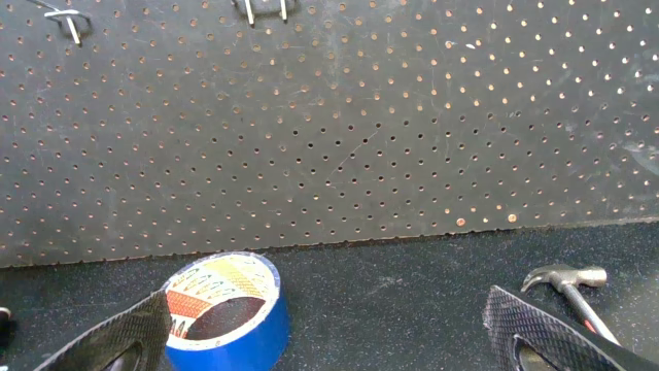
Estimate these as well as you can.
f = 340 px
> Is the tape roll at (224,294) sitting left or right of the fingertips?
left
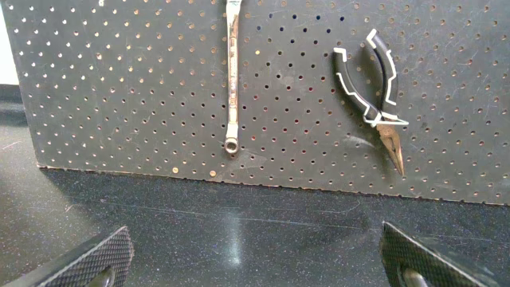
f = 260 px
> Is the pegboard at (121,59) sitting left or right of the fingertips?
left
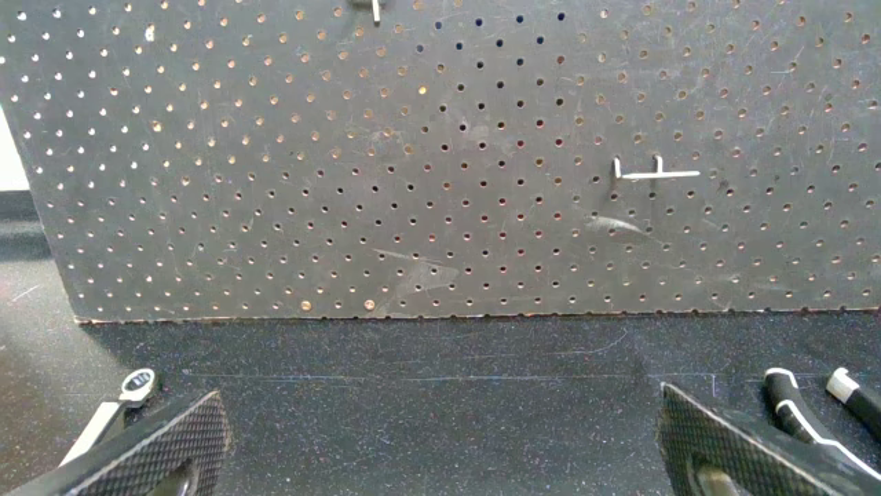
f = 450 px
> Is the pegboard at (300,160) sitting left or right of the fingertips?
left
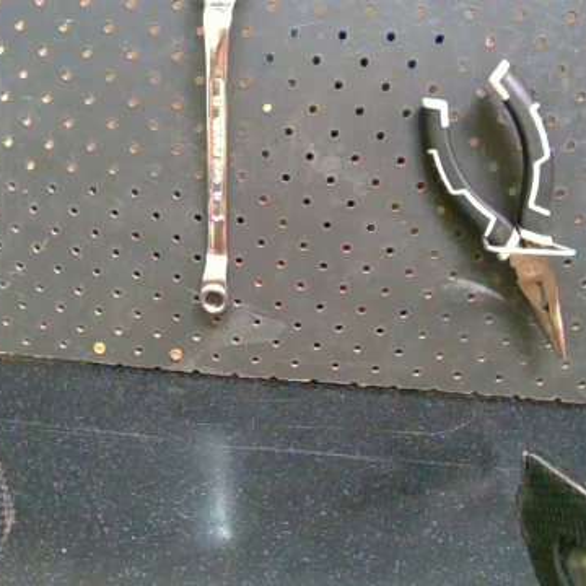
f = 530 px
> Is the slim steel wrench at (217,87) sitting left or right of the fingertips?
left
